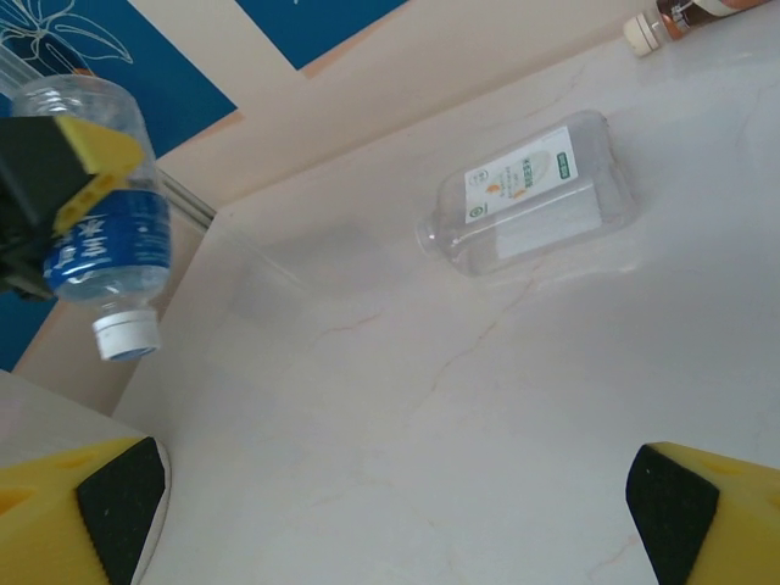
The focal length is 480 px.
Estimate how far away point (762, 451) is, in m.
0.227
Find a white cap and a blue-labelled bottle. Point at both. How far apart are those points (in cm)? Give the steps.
White cap: at (128, 335), depth ≈ 25.7 cm
Blue-labelled bottle: at (110, 267), depth ≈ 24.9 cm
Offset in the image plane ≈ 3.7 cm
Depth offset = 25.7 − 24.9 = 0.8 cm
Straight-line distance = √(offset in the image plane² + depth offset²) = √(3.7² + 0.8²) = 3.8 cm
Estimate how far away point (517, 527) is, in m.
0.275
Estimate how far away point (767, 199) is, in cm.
28.8
